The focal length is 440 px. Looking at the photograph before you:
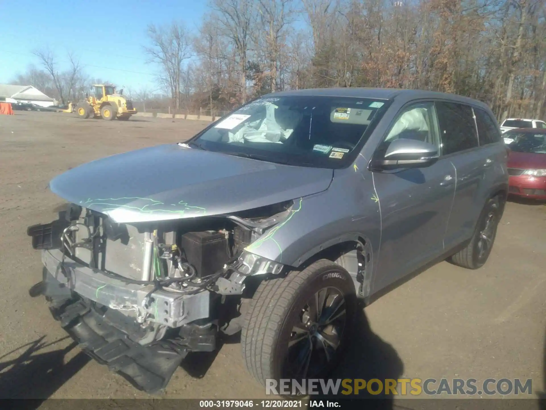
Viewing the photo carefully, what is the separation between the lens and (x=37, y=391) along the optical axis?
2707mm

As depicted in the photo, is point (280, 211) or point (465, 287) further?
point (465, 287)

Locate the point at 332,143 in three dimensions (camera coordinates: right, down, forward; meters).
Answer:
(0.43, -0.45, 3.19)

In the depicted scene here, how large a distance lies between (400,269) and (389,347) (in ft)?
2.03

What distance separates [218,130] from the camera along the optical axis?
4012mm

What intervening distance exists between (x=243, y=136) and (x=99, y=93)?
36135 mm

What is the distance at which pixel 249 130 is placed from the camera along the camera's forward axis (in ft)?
12.5

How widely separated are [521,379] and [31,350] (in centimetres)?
348

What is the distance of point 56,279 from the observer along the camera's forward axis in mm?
2875

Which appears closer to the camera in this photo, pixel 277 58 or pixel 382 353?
pixel 382 353

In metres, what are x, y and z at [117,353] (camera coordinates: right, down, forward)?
(-0.91, 0.87, 2.57)

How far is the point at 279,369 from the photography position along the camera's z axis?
250 centimetres

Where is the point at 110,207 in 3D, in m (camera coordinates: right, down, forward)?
(-0.85, 0.02, 2.29)

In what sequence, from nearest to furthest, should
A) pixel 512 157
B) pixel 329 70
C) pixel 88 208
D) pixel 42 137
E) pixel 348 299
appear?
pixel 88 208 < pixel 348 299 < pixel 512 157 < pixel 42 137 < pixel 329 70

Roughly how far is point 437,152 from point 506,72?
28598mm

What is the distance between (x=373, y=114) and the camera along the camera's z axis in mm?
3318

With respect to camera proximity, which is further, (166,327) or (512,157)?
(512,157)

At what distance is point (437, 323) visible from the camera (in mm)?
3830

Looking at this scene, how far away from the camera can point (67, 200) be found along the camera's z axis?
255 cm

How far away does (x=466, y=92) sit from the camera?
24219mm

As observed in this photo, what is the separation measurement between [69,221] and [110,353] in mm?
943

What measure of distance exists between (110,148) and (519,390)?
45.8ft

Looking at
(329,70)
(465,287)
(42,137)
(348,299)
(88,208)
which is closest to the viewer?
(88,208)
